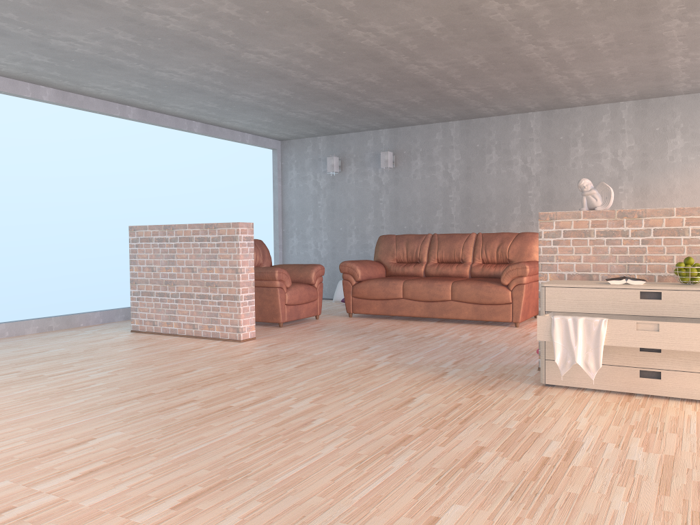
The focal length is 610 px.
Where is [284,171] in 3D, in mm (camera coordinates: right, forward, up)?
(-1024, 9512, 1421)

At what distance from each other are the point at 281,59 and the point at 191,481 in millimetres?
3988

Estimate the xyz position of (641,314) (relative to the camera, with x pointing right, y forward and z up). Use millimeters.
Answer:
(1598, 3322, -287)

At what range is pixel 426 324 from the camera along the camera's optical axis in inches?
250

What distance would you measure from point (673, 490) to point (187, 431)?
202 centimetres

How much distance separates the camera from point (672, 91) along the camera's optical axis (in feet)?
21.7

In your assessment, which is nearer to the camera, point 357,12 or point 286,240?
point 357,12

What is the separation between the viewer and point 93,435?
2.79 metres

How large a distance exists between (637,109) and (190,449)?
21.3 feet

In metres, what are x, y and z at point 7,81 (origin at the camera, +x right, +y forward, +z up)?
(-3.26, 5.77, 1.72)

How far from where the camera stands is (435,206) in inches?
326

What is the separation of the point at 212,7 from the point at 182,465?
3.07m

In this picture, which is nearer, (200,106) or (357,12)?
(357,12)

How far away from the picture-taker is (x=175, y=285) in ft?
18.7

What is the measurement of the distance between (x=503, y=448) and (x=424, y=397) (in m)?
0.87

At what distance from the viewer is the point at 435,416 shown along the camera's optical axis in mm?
3016

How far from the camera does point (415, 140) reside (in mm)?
8385

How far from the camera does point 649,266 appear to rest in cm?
370

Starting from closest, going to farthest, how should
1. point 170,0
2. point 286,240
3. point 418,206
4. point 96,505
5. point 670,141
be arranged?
point 96,505 → point 170,0 → point 670,141 → point 418,206 → point 286,240

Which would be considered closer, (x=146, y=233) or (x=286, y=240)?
(x=146, y=233)

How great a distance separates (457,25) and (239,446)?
3424 millimetres

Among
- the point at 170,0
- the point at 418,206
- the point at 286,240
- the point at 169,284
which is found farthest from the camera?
the point at 286,240

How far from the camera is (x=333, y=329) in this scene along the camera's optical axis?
604cm
